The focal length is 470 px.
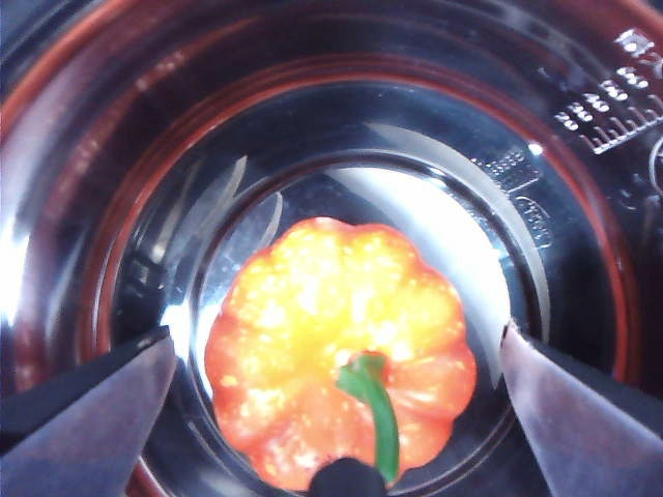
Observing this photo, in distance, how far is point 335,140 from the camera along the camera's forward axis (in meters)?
0.168

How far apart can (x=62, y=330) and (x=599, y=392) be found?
0.443 feet

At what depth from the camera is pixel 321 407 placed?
0.375ft

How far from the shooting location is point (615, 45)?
0.116m

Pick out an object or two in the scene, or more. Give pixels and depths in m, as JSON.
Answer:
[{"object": "pumpkin", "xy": [342, 398], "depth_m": 0.116}]

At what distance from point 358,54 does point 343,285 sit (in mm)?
75

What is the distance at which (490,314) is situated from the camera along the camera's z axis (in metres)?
0.169

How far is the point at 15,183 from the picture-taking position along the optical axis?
0.374 feet

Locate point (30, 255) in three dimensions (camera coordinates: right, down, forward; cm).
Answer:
(-8.1, 0.2, 12.3)

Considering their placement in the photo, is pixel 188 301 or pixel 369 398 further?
pixel 188 301

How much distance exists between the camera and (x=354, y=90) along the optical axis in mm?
157

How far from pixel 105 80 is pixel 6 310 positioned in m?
0.064

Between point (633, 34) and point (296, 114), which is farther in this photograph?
point (296, 114)

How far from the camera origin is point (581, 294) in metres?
0.154

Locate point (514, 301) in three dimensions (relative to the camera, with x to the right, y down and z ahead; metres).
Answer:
(0.063, 0.020, 0.169)

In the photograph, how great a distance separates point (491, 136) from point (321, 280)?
0.268 feet

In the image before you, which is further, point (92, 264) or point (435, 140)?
point (435, 140)

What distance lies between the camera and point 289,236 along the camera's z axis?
123mm
